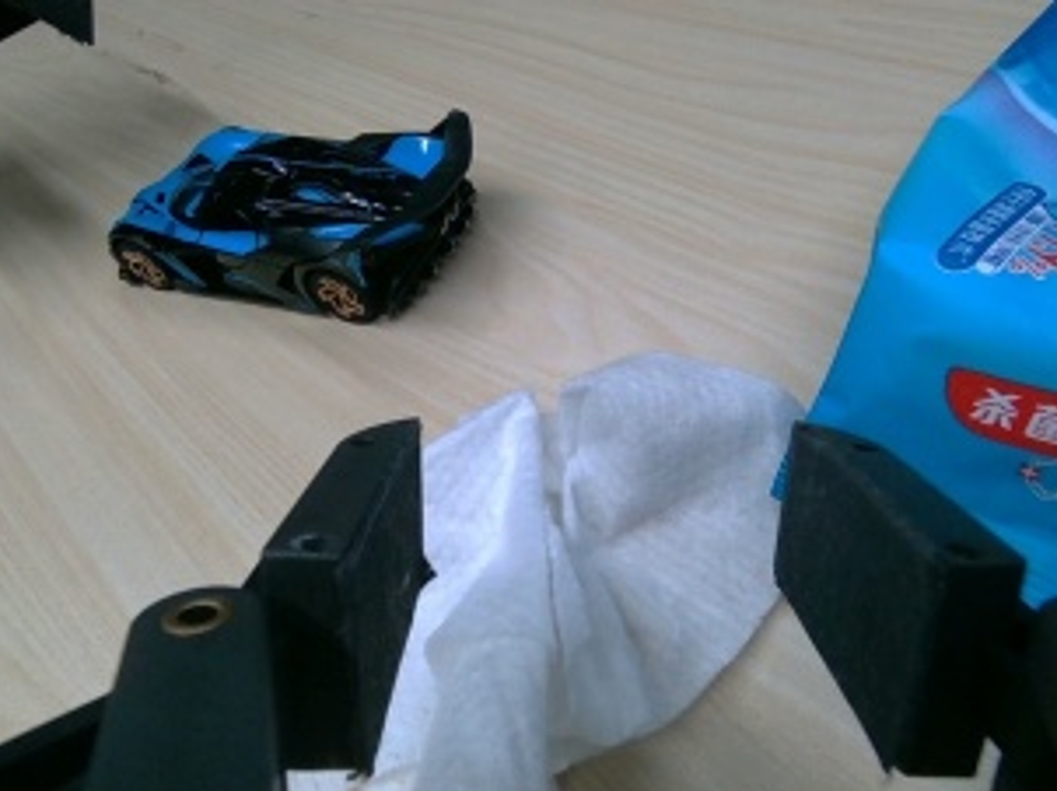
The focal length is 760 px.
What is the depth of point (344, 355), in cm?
23.4
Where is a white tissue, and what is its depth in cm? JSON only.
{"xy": [603, 512], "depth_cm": 17.4}
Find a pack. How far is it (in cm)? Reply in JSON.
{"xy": [1051, 365], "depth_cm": 11.3}
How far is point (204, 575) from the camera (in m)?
0.194
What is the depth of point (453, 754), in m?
0.126
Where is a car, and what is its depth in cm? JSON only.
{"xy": [313, 225], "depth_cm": 23.4}
